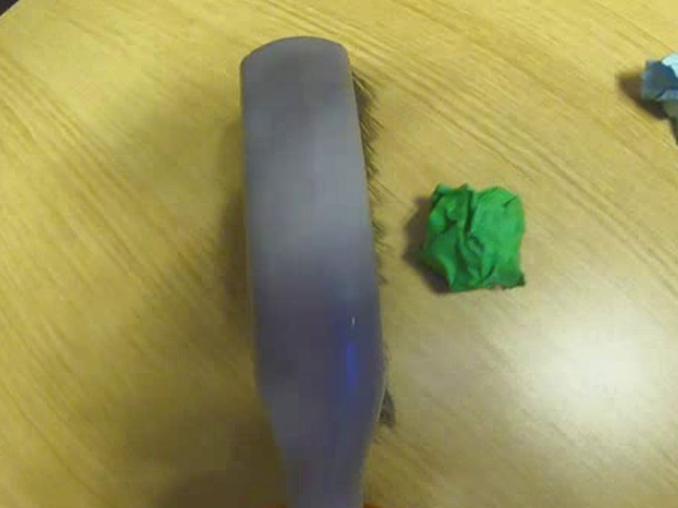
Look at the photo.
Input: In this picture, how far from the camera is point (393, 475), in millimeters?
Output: 163 mm
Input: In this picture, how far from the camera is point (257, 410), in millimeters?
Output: 173 mm
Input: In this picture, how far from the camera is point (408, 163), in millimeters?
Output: 197 mm
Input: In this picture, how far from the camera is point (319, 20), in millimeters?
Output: 224 mm
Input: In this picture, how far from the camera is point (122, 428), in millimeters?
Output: 176 mm
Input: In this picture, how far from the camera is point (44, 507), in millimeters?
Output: 167 mm
